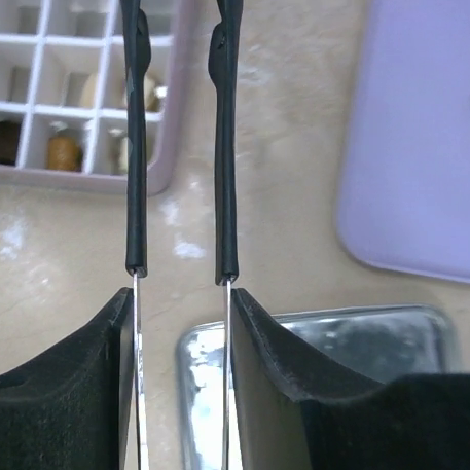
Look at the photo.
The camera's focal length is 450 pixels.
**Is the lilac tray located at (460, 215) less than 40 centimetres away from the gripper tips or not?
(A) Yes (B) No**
A

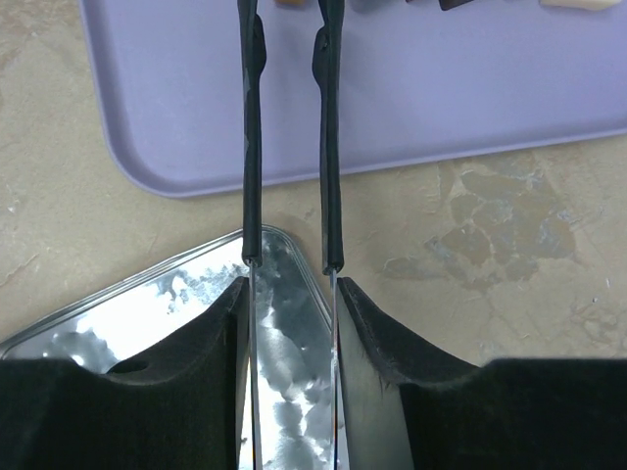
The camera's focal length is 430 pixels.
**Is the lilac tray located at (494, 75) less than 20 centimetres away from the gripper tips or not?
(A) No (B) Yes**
B

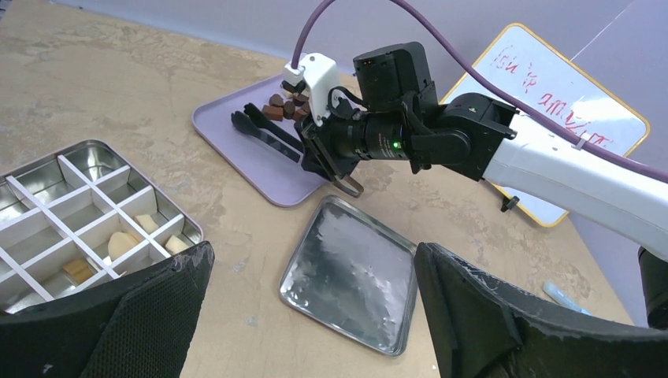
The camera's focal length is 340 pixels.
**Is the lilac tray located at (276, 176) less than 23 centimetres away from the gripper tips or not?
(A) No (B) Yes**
A

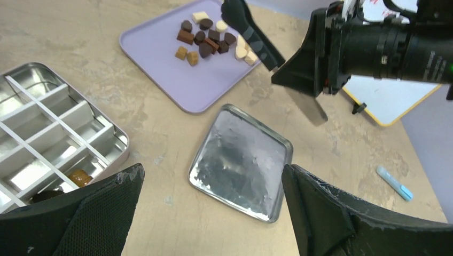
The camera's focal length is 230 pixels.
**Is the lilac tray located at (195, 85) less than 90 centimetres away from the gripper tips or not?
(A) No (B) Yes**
B

